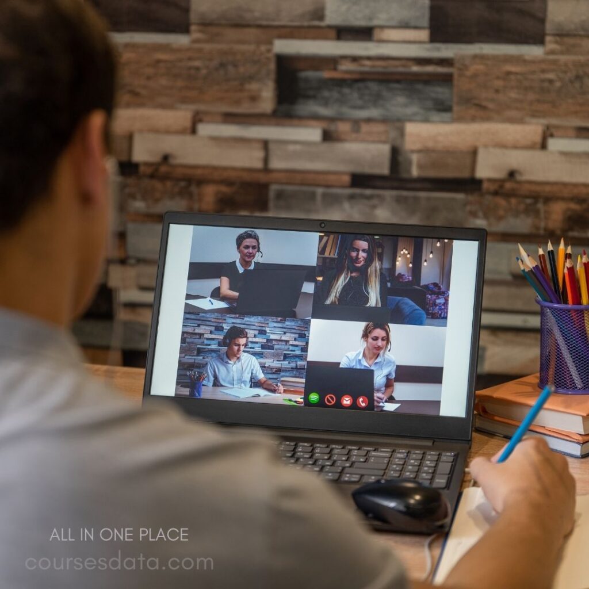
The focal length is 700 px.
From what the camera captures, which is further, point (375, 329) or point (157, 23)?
point (157, 23)

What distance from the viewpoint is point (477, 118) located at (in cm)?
175

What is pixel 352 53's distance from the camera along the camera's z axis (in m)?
1.78

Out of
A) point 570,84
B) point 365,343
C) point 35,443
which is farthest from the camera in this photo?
point 570,84

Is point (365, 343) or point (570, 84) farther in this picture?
point (570, 84)

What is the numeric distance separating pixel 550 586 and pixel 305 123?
54.7 inches

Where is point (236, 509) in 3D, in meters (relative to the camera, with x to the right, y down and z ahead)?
(-0.03, 0.12, 0.40)

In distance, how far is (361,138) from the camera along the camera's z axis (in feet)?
5.92

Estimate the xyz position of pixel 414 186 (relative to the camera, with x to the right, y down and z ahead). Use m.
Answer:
(0.31, -0.28, 1.80)

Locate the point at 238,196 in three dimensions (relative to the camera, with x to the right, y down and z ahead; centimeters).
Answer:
(-15, -26, 187)

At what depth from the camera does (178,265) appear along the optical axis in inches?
42.3

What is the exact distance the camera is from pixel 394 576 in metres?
0.45

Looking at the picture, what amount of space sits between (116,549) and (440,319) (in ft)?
2.30

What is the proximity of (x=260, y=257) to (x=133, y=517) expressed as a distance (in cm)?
70

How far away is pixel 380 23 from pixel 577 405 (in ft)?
3.76

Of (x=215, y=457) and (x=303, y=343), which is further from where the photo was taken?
(x=303, y=343)

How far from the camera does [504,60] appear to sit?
67.7 inches

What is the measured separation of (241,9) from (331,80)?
1.00 feet

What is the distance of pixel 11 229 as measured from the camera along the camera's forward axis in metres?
0.41

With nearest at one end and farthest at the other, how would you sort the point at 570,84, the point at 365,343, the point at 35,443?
the point at 35,443 < the point at 365,343 < the point at 570,84

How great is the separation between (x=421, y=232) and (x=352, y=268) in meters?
0.12

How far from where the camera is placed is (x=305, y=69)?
1809mm

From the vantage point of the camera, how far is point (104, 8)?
189cm
